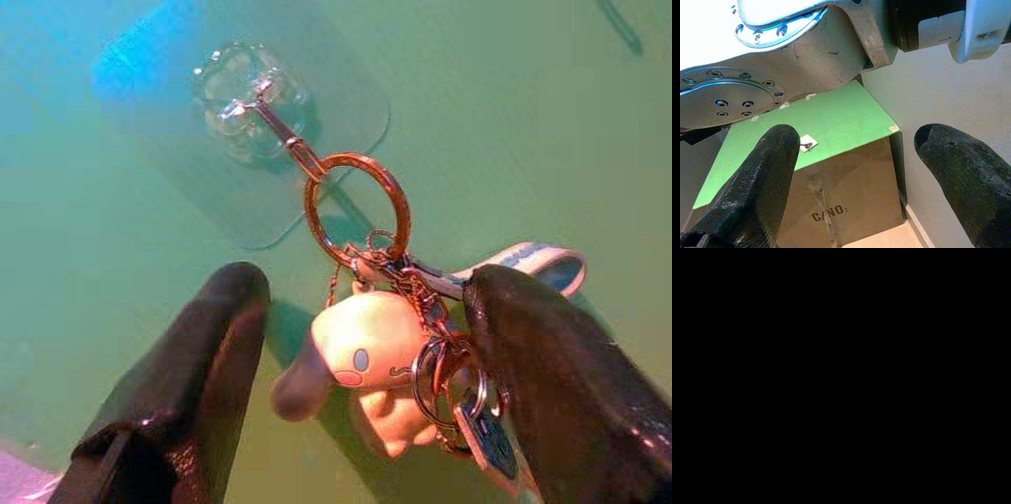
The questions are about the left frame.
1. Let me know the depth of the cream duck-shaped charm at (367, 352). In m, please. Digits only.
0.094
2. Need depth of the point at (247, 287) from the camera. In m, please. Digits only.
0.091
3. Give the depth of the grey strap at (531, 262) relative to the camera. In m, please. Digits only.
0.111
4. Measure the point at (473, 128) to the cream duck-shaped charm at (367, 352), straight line. In m, please. Digits only.
0.072
5. What's the distance between the point at (151, 325) and the grey strap at (531, 262) in m? Digits only.
0.100
6. What is the distance between the point at (84, 32) and the point at (76, 137), measured point to point in m? Digits only.
0.024
7. What's the range from the camera to the point at (222, 271) in m? Digits only.
0.095
